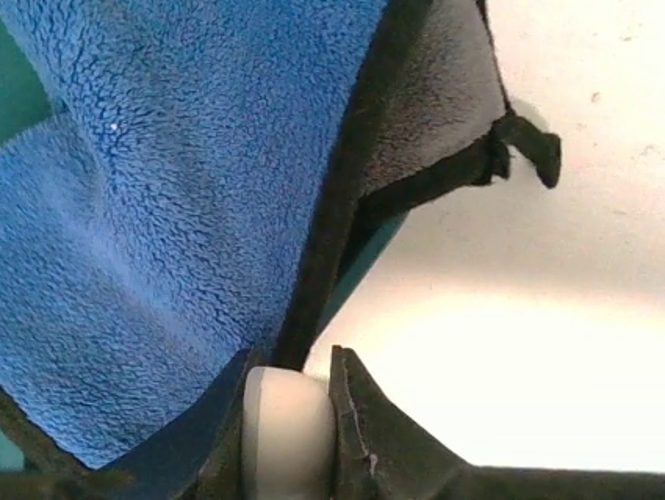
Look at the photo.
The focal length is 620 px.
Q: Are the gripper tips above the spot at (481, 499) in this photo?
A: Yes.
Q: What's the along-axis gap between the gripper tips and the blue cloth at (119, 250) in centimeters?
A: The blue cloth is 2.1 centimeters ahead.
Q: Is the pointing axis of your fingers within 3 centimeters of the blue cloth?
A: No
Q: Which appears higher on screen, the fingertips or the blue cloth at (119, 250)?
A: The blue cloth at (119, 250) is higher in the picture.
